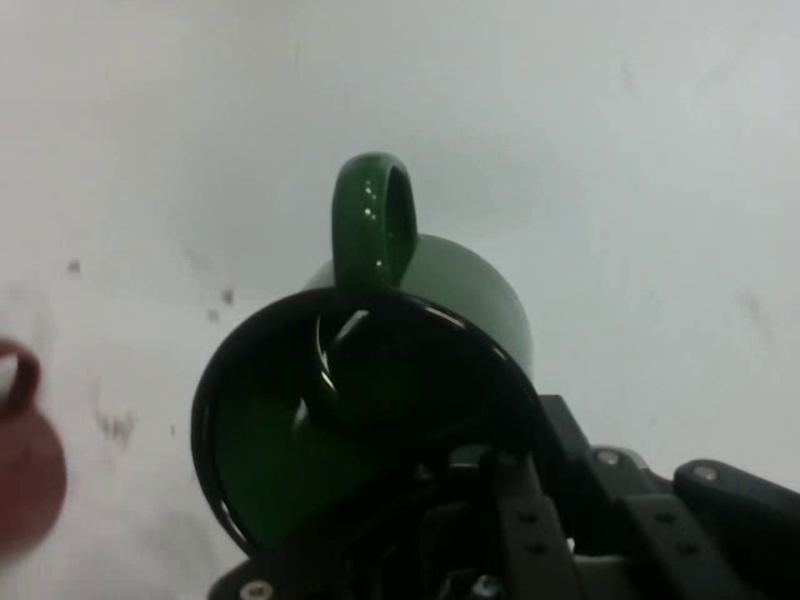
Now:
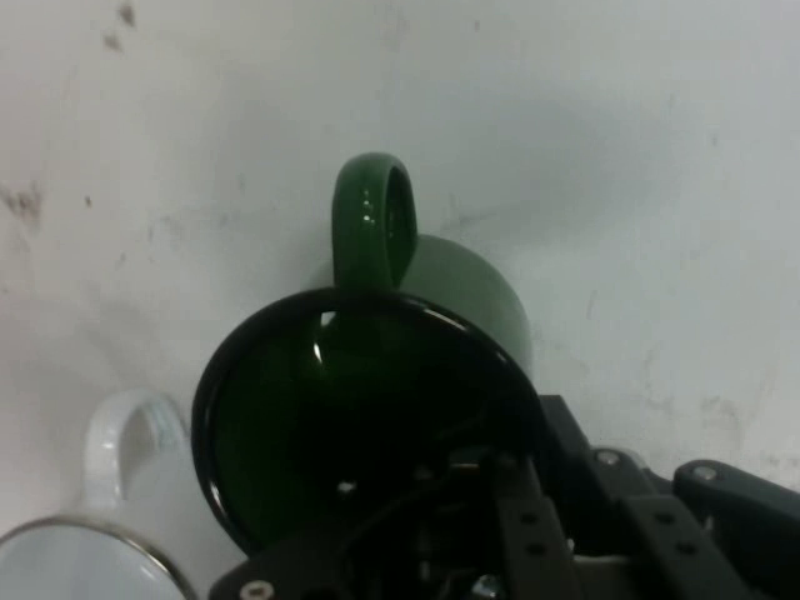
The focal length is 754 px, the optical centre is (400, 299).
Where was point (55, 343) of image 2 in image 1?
[123, 541]
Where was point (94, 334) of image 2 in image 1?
[159, 535]
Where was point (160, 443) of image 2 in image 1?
out of view
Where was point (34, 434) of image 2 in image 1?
out of view
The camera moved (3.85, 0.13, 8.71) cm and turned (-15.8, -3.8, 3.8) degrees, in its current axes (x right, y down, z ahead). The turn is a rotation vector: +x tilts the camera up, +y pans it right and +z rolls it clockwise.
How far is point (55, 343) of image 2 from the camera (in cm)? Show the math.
Same point in image 1: (123, 541)
Lens distortion: small
Without the rotation = (123, 541) rotated by (15.8, 3.8, -3.8) degrees = (200, 337)
Disparity in x = 200 − 55 = 145 px
Pixels from centre = 200 − 400 = -200 px
Depth = (focal length × move right − pixels from centre × move ahead) / disparity = (754 × 3.85 − (-200) × 8.71) / 145 = (2902.9 − (-1742)) / 145 = 4644.9 / 145 = 32.0 cm
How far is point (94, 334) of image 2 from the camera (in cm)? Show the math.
Same point in image 1: (159, 535)
Lens distortion: small
Without the rotation = (159, 535) rotated by (15.8, 3.8, -3.8) degrees = (232, 330)
Disparity in x = 232 − 94 = 138 px
Pixels from centre = 232 − 400 = -168 px
Depth = (focal length × move right − pixels from centre × move ahead) / disparity = (754 × 3.85 − (-168) × 8.71) / 138 = (2902.9 − (-1463.28)) / 138 = 4366.18 / 138 = 31.6 cm
